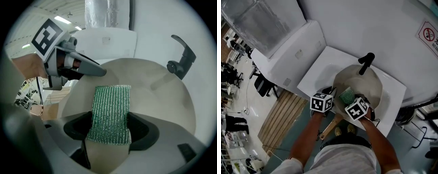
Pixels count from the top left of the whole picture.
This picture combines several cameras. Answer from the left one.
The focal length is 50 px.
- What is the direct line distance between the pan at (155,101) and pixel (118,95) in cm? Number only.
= 15.2
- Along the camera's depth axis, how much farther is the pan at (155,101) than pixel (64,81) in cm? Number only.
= 2.9
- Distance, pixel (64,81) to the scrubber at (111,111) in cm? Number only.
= 13.5
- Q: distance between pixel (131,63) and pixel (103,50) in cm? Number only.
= 30.2
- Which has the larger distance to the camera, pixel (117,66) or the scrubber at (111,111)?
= pixel (117,66)
